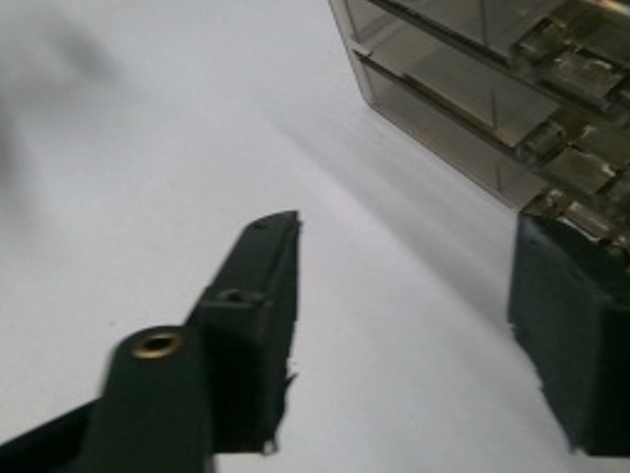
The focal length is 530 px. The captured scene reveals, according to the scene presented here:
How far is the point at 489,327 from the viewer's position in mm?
175

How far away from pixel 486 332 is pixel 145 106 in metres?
0.230

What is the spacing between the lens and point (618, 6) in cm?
9.6

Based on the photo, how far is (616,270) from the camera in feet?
0.248

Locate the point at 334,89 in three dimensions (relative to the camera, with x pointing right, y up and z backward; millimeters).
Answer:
(10, 73, -261)

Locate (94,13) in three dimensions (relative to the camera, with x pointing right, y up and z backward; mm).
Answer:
(-161, 163, -393)

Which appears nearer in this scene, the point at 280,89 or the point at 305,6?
the point at 280,89

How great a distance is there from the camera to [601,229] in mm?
151

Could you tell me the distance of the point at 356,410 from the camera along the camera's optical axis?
7.01 inches

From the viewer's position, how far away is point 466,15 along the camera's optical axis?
0.137 meters

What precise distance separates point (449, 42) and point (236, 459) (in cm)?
15.2

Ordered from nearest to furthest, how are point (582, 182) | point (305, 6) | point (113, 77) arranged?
point (582, 182)
point (305, 6)
point (113, 77)

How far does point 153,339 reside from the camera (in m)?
0.070

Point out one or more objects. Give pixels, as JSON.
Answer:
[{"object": "lowest handle", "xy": [579, 204]}]

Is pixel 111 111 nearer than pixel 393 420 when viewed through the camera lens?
No

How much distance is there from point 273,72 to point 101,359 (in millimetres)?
164

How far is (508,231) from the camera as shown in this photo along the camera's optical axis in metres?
0.190

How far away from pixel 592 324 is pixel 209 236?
0.190 metres
